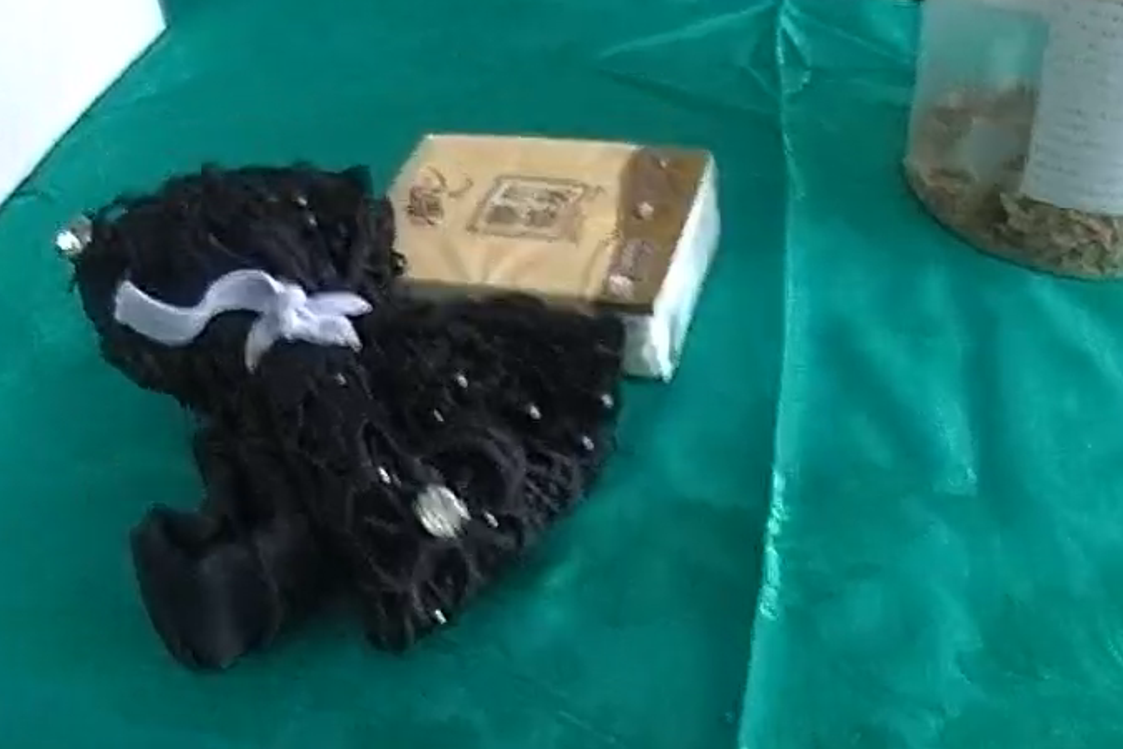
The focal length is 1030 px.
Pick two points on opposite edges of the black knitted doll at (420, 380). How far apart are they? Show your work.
True size ≈ 8.2 cm
Endpoints: (194, 434), (624, 332)
Size in the image = √((624 − 194)² + (434 − 332)²) = 442 px
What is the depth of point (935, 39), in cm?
22.7
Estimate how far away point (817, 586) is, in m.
0.178
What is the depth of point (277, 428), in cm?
17.2
